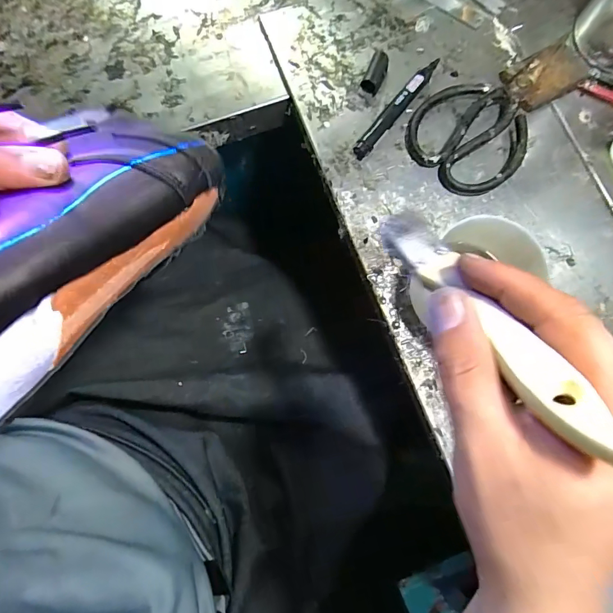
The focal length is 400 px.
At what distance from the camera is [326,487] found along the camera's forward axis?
42.7 cm

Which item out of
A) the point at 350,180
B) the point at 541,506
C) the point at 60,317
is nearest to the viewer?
the point at 541,506

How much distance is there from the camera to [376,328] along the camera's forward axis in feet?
1.662

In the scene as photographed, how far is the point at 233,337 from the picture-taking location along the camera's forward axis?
20.21 inches

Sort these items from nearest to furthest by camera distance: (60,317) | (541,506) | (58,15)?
(541,506), (60,317), (58,15)

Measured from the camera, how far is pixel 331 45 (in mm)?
400

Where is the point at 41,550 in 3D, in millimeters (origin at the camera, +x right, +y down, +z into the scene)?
(-167, 153, 249)

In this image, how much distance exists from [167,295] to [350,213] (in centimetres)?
27.0

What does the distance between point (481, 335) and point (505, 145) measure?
12.46 inches

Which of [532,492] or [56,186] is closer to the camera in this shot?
[532,492]

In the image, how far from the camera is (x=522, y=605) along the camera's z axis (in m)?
0.136

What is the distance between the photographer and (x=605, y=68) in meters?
0.402

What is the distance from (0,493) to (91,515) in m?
0.061

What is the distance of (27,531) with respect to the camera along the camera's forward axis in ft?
0.830

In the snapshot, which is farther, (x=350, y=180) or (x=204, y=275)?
(x=204, y=275)

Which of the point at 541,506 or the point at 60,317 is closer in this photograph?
the point at 541,506

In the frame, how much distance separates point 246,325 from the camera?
1.722 feet

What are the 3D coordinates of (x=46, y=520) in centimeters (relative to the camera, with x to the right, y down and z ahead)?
(-17.6, 14.5, 26.7)

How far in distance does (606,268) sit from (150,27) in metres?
0.509

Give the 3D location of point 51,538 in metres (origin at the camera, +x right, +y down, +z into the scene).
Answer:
(-0.167, 0.152, 0.259)

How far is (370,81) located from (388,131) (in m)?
0.052

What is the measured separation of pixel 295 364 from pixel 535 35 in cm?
44.2

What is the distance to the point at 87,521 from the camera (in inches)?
11.23
